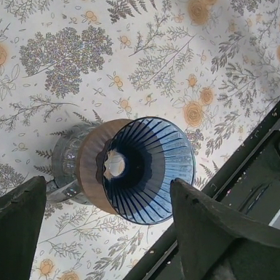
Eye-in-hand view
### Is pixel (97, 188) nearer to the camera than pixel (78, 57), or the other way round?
Pixel (97, 188)

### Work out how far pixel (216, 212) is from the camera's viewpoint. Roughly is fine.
Around 99 millimetres

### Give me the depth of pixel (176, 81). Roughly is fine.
Around 464 millimetres

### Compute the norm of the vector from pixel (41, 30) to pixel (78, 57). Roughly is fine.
Around 58 millimetres

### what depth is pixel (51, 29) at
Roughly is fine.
Around 364 millimetres

